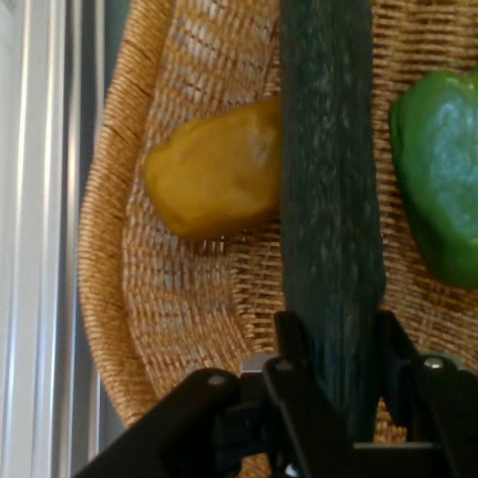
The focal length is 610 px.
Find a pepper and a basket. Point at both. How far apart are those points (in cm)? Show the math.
Pepper: at (475, 161), depth ≈ 21.4 cm
Basket: at (153, 293), depth ≈ 31.7 cm
Offset across the image ≈ 13.6 cm
Depth offset = 31.7 − 21.4 = 10.3 cm
Total distance = √(offset across the image² + depth offset²) = √(13.6² + 10.3²) = 17.1 cm
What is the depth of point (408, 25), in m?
0.30
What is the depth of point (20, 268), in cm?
47.4
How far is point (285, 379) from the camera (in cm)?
12.7
